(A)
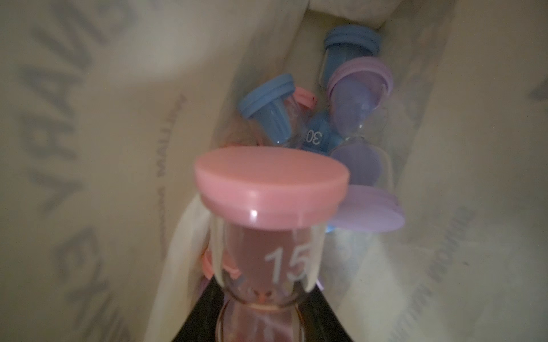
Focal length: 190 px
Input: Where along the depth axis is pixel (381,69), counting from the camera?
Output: 11.3 cm
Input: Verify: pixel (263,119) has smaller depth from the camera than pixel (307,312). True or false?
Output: false
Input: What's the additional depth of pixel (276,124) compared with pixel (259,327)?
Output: 6.2 cm
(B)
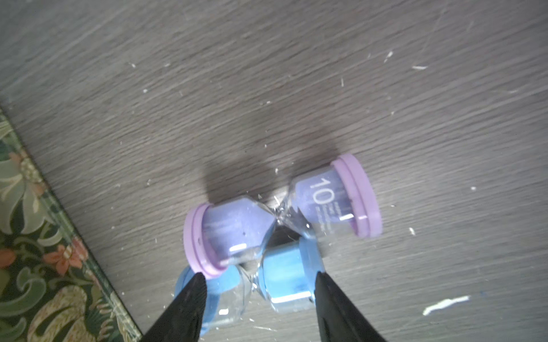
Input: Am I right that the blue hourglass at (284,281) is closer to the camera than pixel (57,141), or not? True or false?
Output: true
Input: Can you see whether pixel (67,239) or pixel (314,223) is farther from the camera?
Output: pixel (67,239)
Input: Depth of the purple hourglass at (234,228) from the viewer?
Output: 11.4 cm
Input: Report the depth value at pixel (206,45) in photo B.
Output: 11.2 cm
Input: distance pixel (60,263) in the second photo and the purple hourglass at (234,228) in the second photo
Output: 16.7 cm
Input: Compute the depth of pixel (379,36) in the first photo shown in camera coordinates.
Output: 13.4 cm
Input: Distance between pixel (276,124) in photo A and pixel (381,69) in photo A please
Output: 6.8 cm
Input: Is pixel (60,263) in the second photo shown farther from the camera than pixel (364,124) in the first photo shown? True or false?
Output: true
